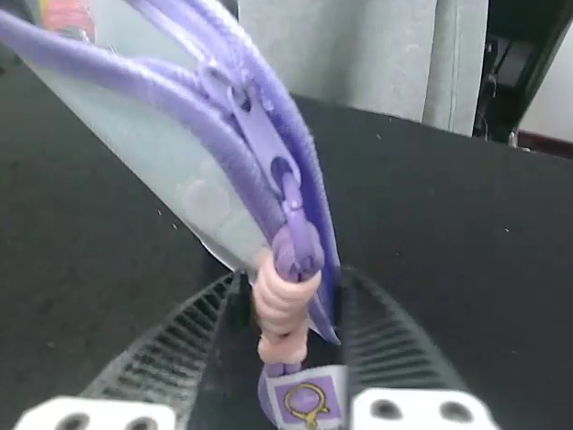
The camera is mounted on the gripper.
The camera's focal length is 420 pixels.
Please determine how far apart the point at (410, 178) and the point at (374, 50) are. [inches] It's about 14.2in.
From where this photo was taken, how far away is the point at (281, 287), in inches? 4.3in, roughly.
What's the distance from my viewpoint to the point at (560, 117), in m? The camera is 1.359m from the point at (560, 117).
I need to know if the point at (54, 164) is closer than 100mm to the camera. Nope.
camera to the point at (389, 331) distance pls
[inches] 3.9in.
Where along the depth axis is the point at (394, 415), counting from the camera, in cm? The point at (394, 415) sits about 7.7cm away.
